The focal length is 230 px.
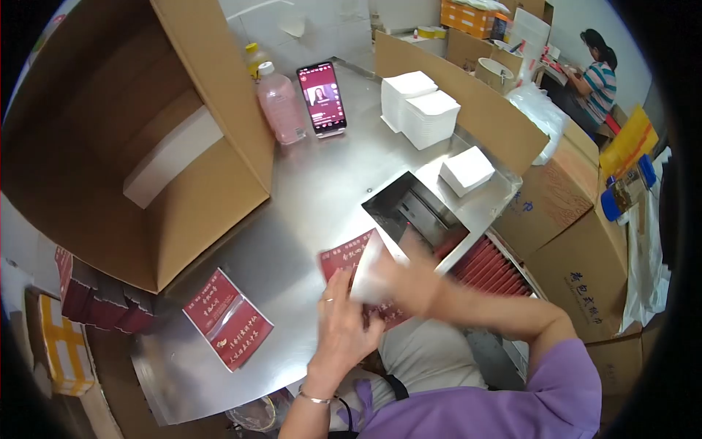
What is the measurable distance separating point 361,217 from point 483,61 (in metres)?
0.505

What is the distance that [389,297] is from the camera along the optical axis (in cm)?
26.1

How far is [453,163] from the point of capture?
0.374 metres

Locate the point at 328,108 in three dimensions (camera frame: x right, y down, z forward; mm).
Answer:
(-15, -228, 455)

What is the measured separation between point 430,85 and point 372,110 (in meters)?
0.175

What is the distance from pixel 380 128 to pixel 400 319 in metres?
0.409

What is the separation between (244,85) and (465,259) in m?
0.567

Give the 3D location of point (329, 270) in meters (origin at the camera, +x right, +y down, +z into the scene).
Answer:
(-0.010, 0.094, 0.362)

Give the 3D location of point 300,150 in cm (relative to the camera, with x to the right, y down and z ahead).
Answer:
(-8.6, -15.4, 52.6)

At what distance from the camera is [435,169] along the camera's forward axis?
16.94 inches

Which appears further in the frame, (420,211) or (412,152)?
(420,211)

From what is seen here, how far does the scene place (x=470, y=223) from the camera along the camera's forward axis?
367 millimetres

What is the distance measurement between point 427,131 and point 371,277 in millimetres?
311

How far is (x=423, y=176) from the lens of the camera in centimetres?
42.6

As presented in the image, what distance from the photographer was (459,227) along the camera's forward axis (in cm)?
41.6

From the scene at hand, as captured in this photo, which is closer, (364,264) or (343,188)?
(364,264)

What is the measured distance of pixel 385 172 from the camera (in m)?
0.438

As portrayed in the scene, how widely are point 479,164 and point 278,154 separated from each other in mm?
461

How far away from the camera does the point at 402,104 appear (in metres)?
0.404

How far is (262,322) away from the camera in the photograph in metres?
0.328
